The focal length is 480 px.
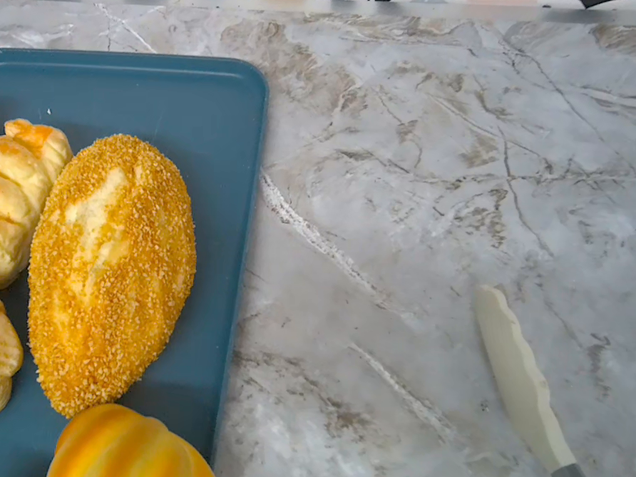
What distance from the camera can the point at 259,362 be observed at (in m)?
0.284

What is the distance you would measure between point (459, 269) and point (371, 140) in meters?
0.108

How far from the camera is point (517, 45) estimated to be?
43.1cm

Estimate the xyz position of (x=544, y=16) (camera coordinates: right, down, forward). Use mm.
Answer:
(175, -168, 458)

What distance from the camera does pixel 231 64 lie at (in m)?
0.384

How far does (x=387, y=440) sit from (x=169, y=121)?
0.257 m

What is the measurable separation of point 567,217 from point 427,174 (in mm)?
87

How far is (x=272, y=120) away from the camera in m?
0.375

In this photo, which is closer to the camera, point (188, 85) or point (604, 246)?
point (604, 246)

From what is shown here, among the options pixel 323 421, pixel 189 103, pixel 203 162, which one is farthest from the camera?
pixel 189 103

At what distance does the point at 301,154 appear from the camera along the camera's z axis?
362 millimetres

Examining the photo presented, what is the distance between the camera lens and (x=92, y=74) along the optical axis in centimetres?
37.9

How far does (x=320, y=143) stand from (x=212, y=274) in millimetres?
128

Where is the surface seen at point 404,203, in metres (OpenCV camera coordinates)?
(0.053, -0.021, 0.349)

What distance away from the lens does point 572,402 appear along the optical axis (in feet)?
0.971

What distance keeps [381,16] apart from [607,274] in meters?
0.252

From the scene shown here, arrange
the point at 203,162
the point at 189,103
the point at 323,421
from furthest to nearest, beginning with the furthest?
1. the point at 189,103
2. the point at 203,162
3. the point at 323,421

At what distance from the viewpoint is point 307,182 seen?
35.0 cm

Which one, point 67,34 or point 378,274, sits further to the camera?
point 67,34

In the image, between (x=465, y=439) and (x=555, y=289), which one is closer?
(x=465, y=439)

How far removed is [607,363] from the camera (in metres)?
0.309

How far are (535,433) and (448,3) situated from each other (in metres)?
0.361

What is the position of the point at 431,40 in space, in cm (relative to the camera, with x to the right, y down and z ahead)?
(8.3, -14.8, 42.8)
